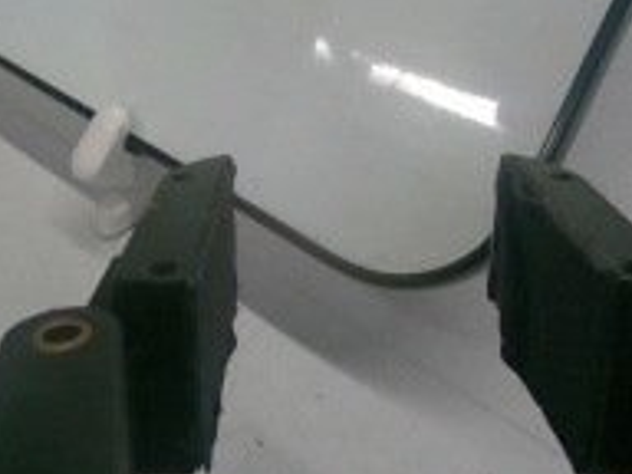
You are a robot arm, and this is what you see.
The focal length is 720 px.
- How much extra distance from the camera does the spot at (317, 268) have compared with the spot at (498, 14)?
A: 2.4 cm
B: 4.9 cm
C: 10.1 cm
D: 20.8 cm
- B: 4.9 cm
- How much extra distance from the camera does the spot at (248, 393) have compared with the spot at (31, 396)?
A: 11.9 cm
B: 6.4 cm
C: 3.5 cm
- A: 11.9 cm
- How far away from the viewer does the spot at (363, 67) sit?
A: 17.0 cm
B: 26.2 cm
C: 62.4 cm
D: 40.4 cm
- A: 17.0 cm
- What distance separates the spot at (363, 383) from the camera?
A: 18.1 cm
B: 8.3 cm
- A: 18.1 cm
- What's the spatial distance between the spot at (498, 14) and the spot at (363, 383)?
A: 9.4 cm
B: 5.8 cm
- A: 9.4 cm
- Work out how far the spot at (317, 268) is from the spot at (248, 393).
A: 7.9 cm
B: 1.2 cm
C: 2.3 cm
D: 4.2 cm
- D: 4.2 cm
